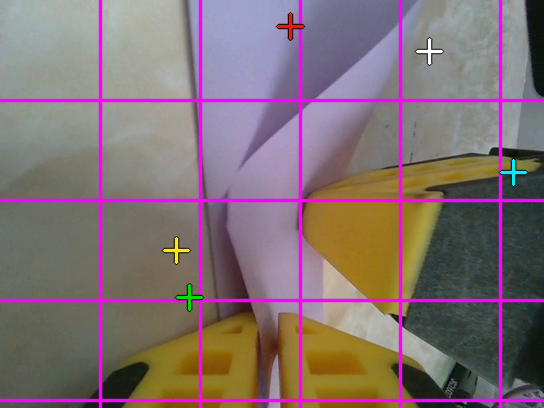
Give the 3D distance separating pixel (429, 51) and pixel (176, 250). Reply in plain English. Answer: 6.3 inches or so.
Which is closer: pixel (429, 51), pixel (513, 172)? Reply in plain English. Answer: The closer one is pixel (513, 172).
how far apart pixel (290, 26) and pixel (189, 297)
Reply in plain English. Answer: Straight line: 3.0 inches.
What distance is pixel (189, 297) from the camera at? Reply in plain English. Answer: It's 3.2 inches away.
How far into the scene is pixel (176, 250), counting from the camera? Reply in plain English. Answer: It's about 3.0 inches away.
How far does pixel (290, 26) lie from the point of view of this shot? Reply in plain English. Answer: Close to 3.6 inches.
